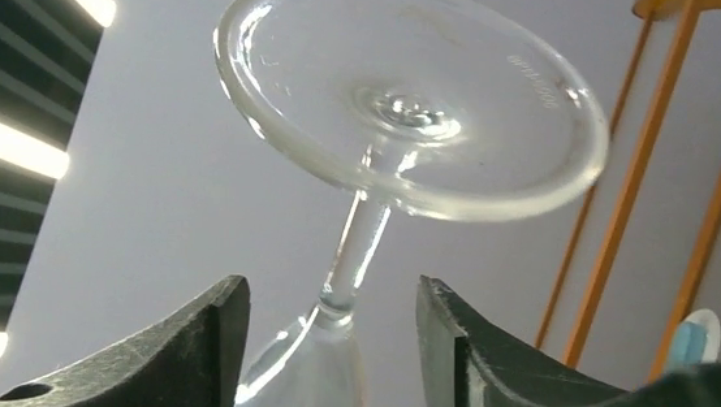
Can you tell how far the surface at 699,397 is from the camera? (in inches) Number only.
1.5
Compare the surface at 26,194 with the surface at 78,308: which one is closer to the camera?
surface at 78,308
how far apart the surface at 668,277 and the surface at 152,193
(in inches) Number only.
23.5
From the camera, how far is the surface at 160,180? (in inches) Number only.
26.4
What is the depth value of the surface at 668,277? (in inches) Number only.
24.5
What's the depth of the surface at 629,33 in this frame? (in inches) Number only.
25.6
